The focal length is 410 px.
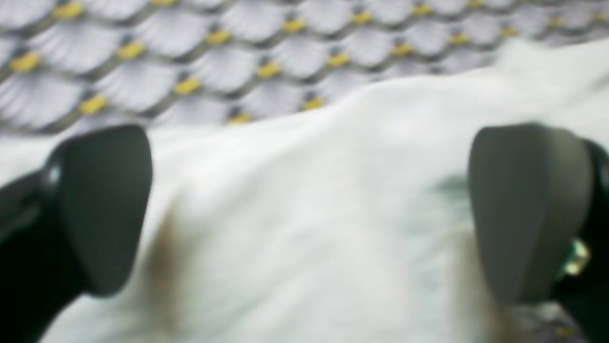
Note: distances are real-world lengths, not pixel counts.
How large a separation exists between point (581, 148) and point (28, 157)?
0.163 m

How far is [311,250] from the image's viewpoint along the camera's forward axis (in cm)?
18.0

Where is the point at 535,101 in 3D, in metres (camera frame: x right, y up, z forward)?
(0.127, 0.038, 0.224)

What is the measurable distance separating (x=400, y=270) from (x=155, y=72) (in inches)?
5.56

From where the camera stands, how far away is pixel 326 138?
0.612ft

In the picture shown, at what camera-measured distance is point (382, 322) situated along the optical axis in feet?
0.608

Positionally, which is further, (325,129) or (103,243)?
(325,129)

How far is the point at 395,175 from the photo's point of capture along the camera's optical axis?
193 mm

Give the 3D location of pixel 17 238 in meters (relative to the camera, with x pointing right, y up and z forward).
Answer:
(-0.044, -0.010, 0.064)

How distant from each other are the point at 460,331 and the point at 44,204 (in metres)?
0.193

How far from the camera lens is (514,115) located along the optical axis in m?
0.217

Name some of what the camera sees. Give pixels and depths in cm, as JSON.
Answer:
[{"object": "T-shirt", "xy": [306, 297], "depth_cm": 17.6}]

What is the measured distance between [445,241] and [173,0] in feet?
0.555

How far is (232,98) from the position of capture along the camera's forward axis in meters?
0.192

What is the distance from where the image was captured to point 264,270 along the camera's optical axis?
0.172 m

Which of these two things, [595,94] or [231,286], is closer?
[231,286]

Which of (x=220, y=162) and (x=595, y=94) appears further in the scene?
(x=595, y=94)

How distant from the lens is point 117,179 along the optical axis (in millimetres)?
87
